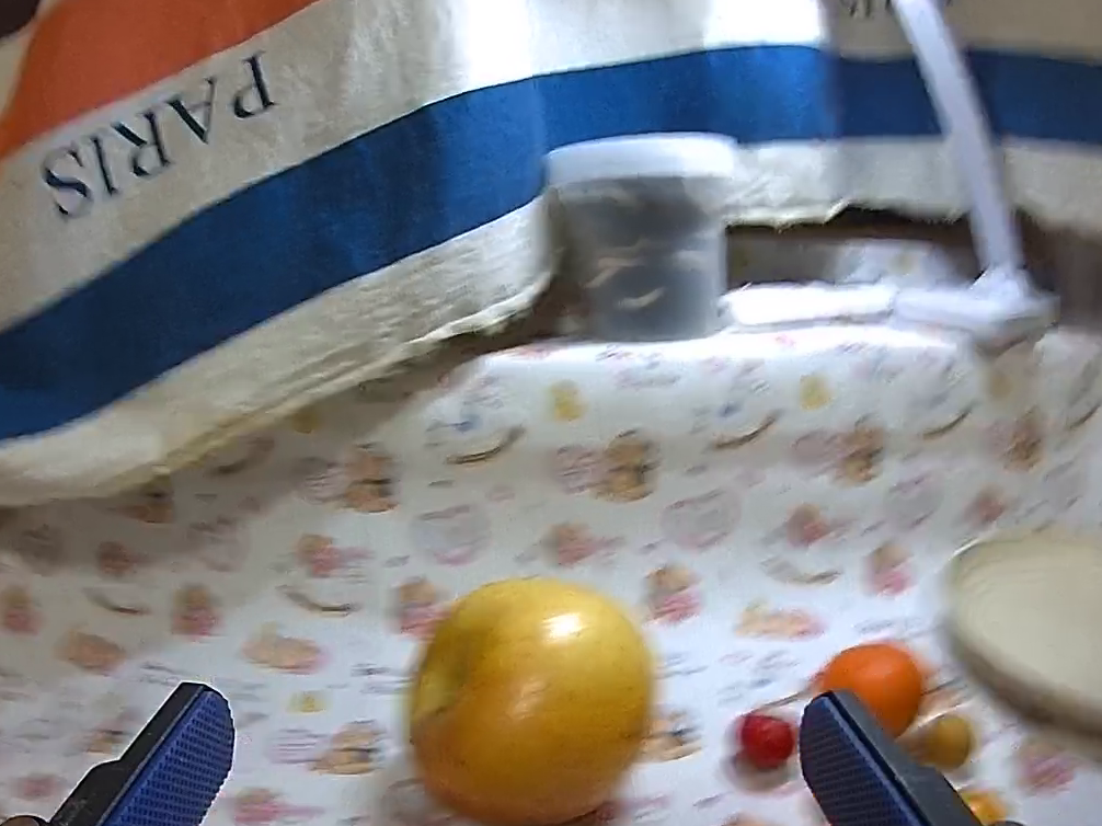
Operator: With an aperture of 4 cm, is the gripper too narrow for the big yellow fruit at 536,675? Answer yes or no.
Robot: Yes.
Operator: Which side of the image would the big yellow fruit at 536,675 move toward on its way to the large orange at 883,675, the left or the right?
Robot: Right.
